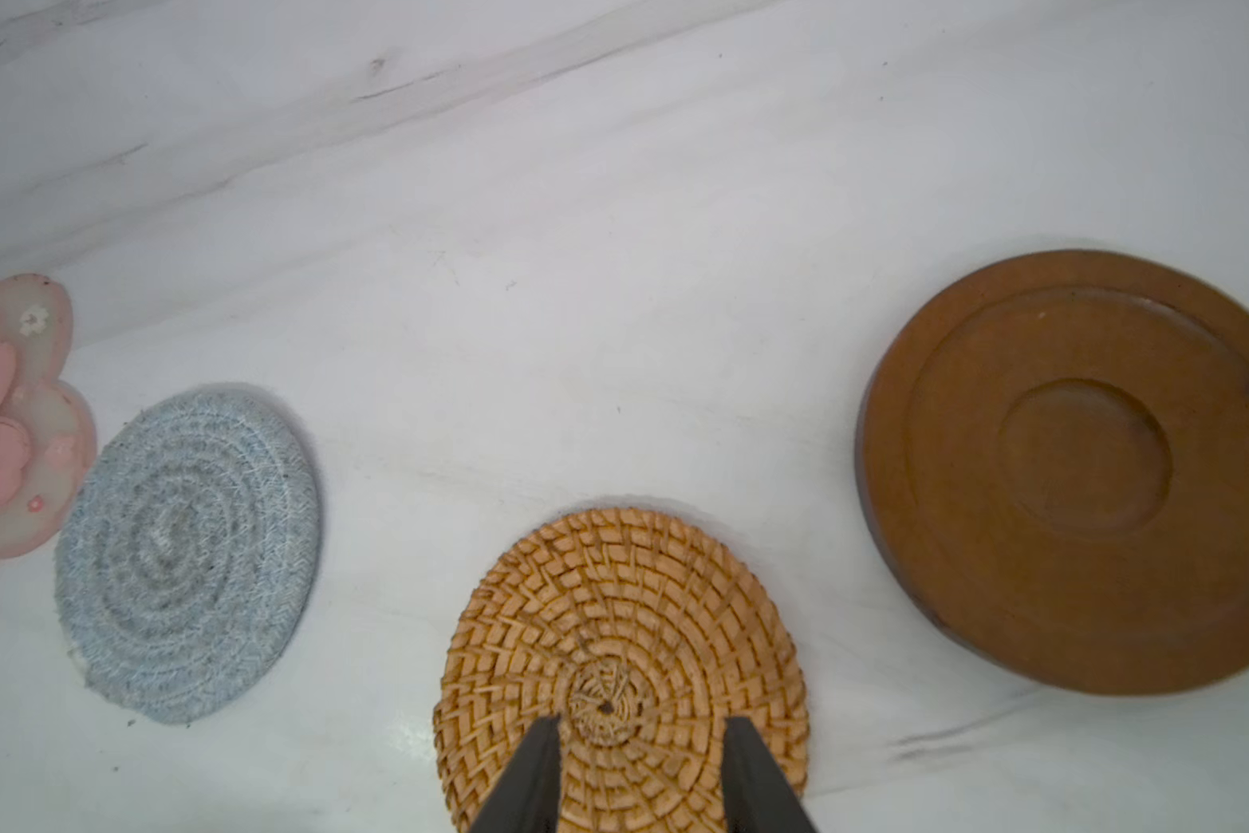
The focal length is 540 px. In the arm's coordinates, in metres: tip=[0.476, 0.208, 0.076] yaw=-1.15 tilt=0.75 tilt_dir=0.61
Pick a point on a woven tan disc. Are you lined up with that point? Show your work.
Woven tan disc: at (620, 724)
Where the gripper would land, going straight down: (676, 707)
Gap right in the image ~ -0.015 m
Gap up in the image ~ -0.004 m
Image right, in the arm's axes = (cos(yaw), sin(yaw)) = (cos(-1.15), sin(-1.15)) = (0.408, -0.913)
Image up, in the arm's axes = (-sin(yaw), cos(yaw)) = (0.913, 0.408)
Move = gap right * image right + gap up * image up = -0.015 * (0.408, -0.913) + (-0.004) * (0.913, 0.408) = (-0.010, 0.012) m
New position = tip + move = (0.476, 0.208) + (-0.010, 0.012) = (0.466, 0.220) m
Distance to move = sqrt((-0.010)**2 + 0.012**2) = 0.016 m
Lined up (within 0.02 m)? 0.016 < 0.02, so yes
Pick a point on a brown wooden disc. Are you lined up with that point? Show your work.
Brown wooden disc: at (1103, 471)
Where the gripper would land, going straight down: (676, 707)
Gap right in the image ~ 0.115 m
Gap up in the image ~ 0.058 m
Image right, in the arm's axes = (cos(yaw), sin(yaw)) = (cos(-1.15), sin(-1.15)) = (0.408, -0.913)
Image up, in the arm's axes = (-sin(yaw), cos(yaw)) = (0.913, 0.408)
Move = gap right * image right + gap up * image up = 0.115 * (0.408, -0.913) + 0.058 * (0.913, 0.408) = (0.100, -0.081) m
New position = tip + move = (0.476, 0.208) + (0.100, -0.081) = (0.576, 0.127) m
Distance to move = sqrt(0.100**2 + (-0.081)**2) = 0.129 m
Lined up (within 0.02 m)? 0.129 >= 0.02, so no
